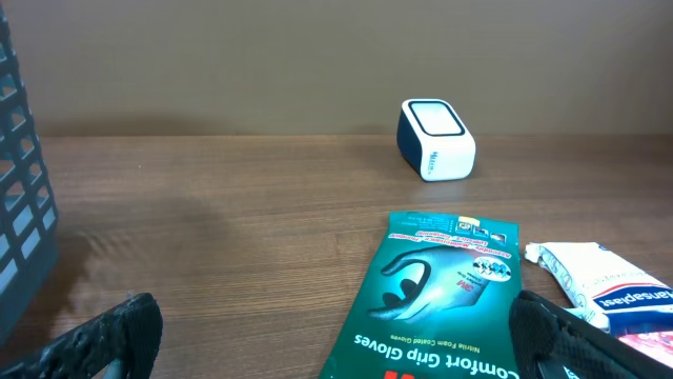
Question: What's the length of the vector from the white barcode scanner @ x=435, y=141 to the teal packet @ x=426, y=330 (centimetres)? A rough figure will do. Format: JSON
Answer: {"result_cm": 29}

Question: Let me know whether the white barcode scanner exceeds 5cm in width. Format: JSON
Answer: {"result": true}

